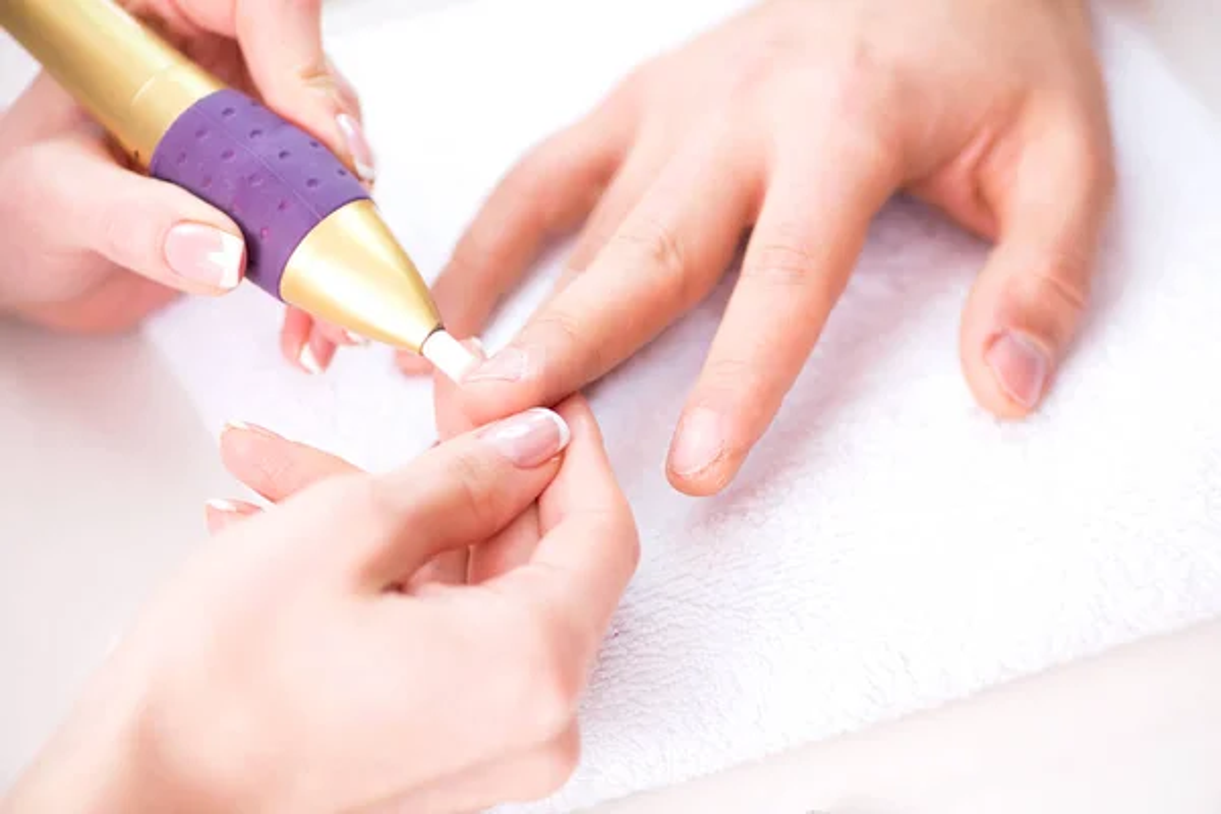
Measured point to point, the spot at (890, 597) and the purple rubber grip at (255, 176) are 15 cm apart.
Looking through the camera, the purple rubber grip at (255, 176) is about 35 cm away.
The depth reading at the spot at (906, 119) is 40 cm.
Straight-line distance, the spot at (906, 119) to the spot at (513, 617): 17 cm.
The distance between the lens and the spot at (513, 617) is 30 cm.
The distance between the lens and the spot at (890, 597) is 35 cm.
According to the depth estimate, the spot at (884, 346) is 38 cm from the camera.
